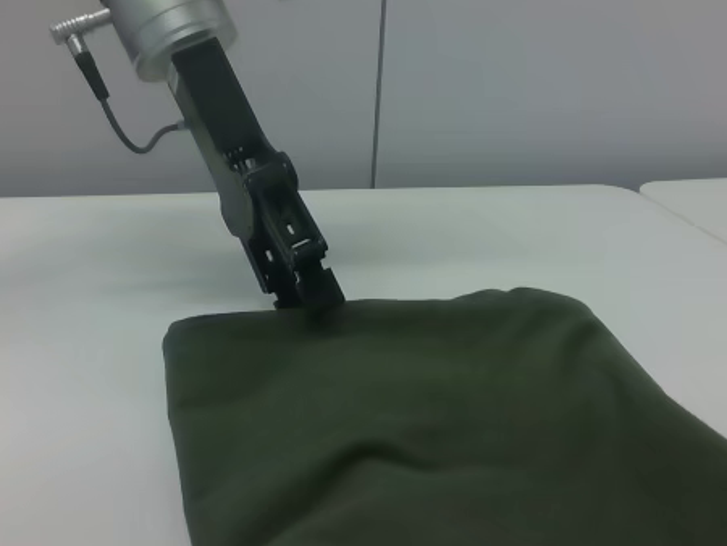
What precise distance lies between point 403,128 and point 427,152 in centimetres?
3.2

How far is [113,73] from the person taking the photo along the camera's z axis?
766 millimetres

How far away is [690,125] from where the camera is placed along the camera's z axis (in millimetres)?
896

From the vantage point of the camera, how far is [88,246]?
64.0 cm

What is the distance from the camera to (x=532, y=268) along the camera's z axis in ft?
2.119

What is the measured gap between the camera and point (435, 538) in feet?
1.183

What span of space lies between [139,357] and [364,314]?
0.409 feet

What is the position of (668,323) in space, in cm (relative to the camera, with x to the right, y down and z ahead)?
(17.5, 2.9, 57.2)

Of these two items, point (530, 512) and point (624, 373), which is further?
point (624, 373)

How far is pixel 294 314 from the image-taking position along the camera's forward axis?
535 millimetres

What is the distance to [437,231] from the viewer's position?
27.79 inches

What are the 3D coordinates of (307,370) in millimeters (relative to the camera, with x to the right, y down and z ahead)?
(-28, 48, 481)

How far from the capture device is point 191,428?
422mm

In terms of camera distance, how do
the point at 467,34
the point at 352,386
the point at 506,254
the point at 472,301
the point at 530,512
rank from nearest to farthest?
1. the point at 530,512
2. the point at 352,386
3. the point at 472,301
4. the point at 506,254
5. the point at 467,34

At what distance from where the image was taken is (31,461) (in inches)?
15.99

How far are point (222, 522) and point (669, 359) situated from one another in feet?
0.922

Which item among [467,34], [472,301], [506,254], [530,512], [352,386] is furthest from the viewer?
[467,34]

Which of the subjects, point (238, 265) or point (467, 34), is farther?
point (467, 34)

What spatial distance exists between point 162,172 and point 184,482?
459mm

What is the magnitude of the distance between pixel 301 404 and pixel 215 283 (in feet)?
0.558

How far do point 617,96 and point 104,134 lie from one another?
442mm

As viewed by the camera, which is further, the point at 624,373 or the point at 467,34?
the point at 467,34

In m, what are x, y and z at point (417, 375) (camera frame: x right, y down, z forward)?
(0.027, 0.051, 0.487)
